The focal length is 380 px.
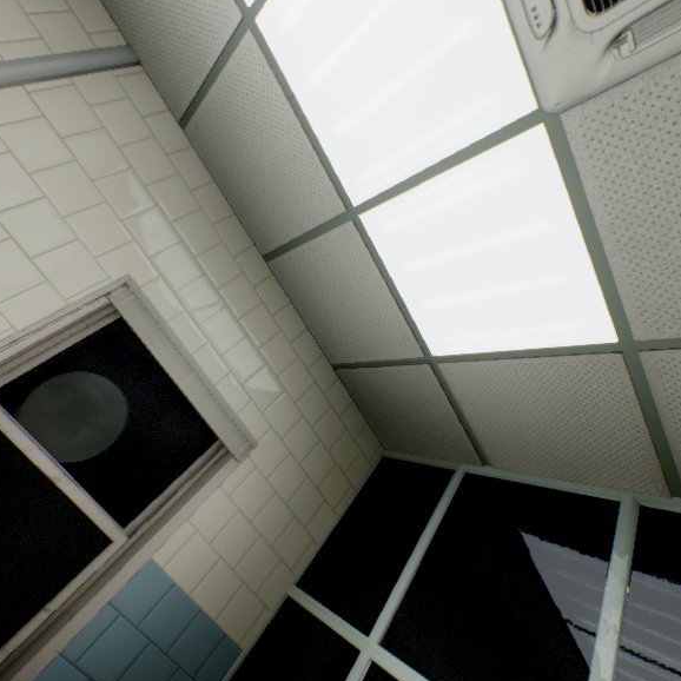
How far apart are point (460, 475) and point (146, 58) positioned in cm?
340

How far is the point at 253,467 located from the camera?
260 centimetres

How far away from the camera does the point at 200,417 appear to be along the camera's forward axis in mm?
2570

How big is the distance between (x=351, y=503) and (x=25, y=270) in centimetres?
264

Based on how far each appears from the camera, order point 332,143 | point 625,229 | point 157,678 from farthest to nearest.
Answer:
point 157,678 → point 332,143 → point 625,229

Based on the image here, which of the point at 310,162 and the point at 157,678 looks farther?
the point at 157,678

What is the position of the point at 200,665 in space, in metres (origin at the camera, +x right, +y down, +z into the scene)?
(-0.82, 1.89, 2.27)

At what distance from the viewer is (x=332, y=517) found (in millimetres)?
2981

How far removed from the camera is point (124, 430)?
89.5 inches

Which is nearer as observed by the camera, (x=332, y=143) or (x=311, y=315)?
(x=332, y=143)

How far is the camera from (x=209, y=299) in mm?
2494

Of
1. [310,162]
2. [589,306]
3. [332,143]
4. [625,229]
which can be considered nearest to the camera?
[625,229]

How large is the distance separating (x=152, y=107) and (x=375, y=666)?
3.47 meters

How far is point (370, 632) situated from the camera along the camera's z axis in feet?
7.08

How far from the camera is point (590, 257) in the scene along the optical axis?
1.47 meters

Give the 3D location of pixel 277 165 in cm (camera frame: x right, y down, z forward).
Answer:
(-36, -101, 214)

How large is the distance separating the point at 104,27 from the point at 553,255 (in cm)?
286

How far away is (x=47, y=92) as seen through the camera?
2.01 meters

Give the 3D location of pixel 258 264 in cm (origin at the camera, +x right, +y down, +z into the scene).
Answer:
(-60, -56, 276)

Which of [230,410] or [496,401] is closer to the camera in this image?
[496,401]

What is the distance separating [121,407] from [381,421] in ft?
6.13

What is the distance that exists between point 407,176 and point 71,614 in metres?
2.69

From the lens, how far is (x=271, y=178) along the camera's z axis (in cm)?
223
